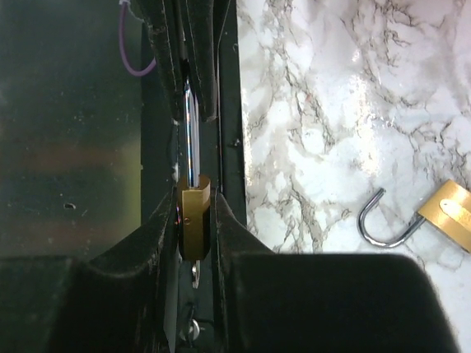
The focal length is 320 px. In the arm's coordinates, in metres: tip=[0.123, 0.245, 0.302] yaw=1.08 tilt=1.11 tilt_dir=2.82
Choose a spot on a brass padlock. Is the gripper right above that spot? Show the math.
Brass padlock: pixel (446, 209)
Spot straight below the gripper: (278, 215)
Error right in the picture ≈ 0.180 m
Error up in the picture ≈ 0.000 m
Picture right, in the arm's axes = (cos(yaw), sin(yaw)) = (cos(1.08), sin(1.08)) = (0.471, 0.882)
Picture up, in the arm's axes = (-sin(yaw), cos(yaw)) = (-0.882, 0.471)
Move = error right * picture right + error up * picture up = 0.180 * (0.471, 0.882) + 0.000 * (-0.882, 0.471) = (0.085, 0.159) m
Goal = tip + move = (0.123, 0.245) + (0.085, 0.159) = (0.208, 0.404) m
Distance to move = sqrt(0.085^2 + 0.159^2) = 0.180 m
Lined up (within 0.02 m)? 0.180 >= 0.02, so no
